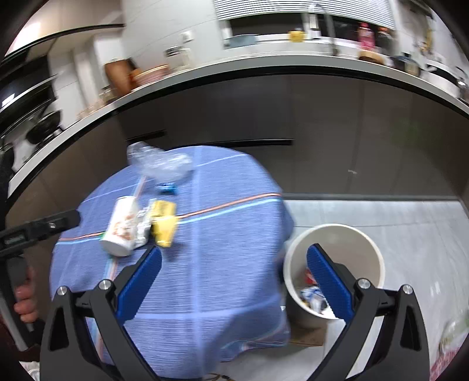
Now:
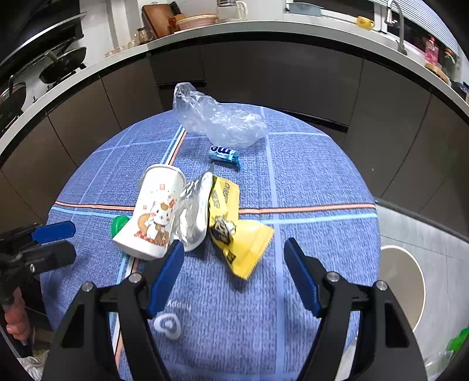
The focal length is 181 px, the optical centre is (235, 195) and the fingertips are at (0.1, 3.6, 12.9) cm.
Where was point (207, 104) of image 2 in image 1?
[151, 156]
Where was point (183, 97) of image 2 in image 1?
[133, 154]
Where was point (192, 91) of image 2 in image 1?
[143, 147]
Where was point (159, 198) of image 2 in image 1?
[123, 213]
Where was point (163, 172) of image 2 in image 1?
[125, 200]
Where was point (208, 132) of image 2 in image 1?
[153, 174]
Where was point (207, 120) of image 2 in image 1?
[149, 167]
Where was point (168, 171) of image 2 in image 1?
[128, 199]
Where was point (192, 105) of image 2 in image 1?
[140, 158]
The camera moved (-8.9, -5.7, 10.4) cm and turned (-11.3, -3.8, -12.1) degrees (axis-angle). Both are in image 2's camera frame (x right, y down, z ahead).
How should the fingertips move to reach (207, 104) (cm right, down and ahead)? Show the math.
In image 1: (151, 156)
Lens distortion: too large to triangulate
Estimated depth ≈ 23.0 cm
Right of the camera ≈ -3.9 cm
Down from the camera ≈ -12.7 cm
Offset = (right, down, depth) - fingertips = (-3.9, -12.7, 23.0) - (0.1, 3.6, 12.9) = (-4.0, -16.3, 10.1) cm
Would closing now pinch that exact spot? no
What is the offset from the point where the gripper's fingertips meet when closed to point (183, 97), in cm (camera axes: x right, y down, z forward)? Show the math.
In image 1: (133, 154)
Lens distortion: too large to triangulate
Estimated depth ≈ 21.2 cm
Right of the camera ≈ -7.0 cm
Down from the camera ≈ -13.2 cm
Offset = (right, down, depth) - fingertips = (-7.0, -13.2, 21.2) - (0.1, 3.6, 12.9) = (-7.1, -16.8, 8.3) cm
Would closing now pinch that exact spot? no
